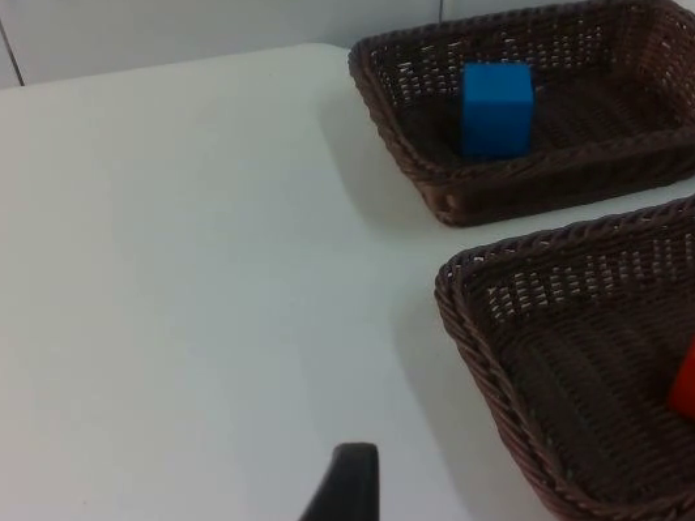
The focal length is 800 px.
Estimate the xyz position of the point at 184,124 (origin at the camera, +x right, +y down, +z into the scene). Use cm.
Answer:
(-13.7, -11.5, 68.7)

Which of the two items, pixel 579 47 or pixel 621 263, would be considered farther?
pixel 579 47

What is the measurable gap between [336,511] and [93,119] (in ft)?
2.153

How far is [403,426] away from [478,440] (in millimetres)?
45

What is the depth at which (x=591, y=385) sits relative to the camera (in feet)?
1.558

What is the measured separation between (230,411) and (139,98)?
35.0 centimetres

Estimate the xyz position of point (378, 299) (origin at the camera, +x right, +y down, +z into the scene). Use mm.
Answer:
(21, 27, 540)

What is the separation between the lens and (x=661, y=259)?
0.518 meters

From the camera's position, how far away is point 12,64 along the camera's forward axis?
0.709 metres

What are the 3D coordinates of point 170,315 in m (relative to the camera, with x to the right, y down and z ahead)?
(-0.117, 0.036, 0.535)

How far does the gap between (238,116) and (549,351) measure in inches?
13.68

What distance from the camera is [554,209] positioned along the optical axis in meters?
0.596

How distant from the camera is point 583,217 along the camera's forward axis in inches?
23.38

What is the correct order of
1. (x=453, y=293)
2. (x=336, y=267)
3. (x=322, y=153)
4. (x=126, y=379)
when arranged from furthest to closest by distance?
(x=322, y=153)
(x=336, y=267)
(x=126, y=379)
(x=453, y=293)

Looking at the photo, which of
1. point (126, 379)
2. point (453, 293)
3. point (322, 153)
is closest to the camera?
point (453, 293)

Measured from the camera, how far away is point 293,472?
449 millimetres

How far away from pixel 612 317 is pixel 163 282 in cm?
30.0

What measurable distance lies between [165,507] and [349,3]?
0.503 m

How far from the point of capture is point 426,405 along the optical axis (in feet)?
1.570

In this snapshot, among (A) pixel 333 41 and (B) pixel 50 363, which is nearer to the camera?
(B) pixel 50 363

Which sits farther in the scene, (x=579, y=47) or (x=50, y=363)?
(x=579, y=47)

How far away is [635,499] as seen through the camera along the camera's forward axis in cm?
42.4

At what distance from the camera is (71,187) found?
0.630 meters
